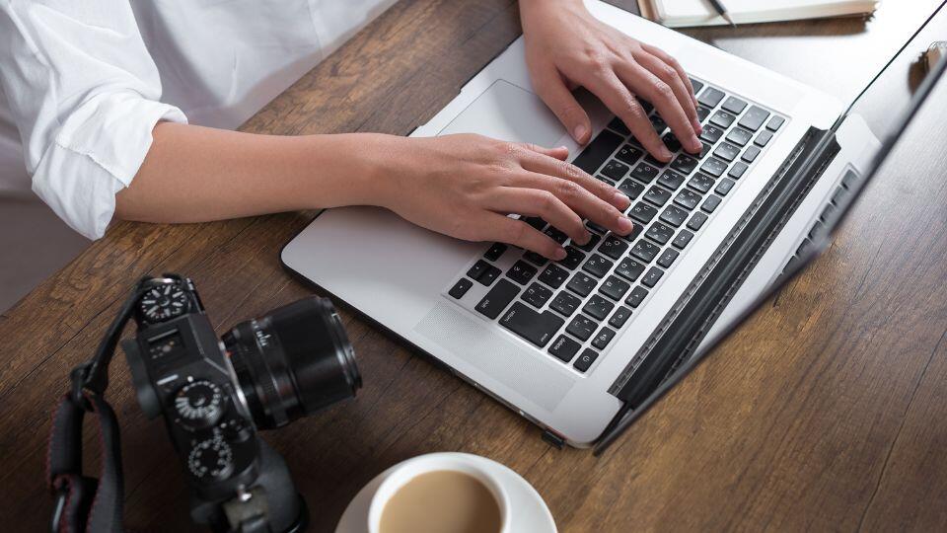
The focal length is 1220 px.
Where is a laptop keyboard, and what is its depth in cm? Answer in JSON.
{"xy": [614, 260], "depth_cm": 87.6}
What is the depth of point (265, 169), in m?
0.900
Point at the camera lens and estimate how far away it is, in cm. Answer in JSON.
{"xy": [292, 361], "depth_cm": 74.2}
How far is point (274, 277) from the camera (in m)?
0.882
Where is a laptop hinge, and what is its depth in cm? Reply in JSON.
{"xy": [727, 268], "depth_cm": 85.7}
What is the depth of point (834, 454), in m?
0.807
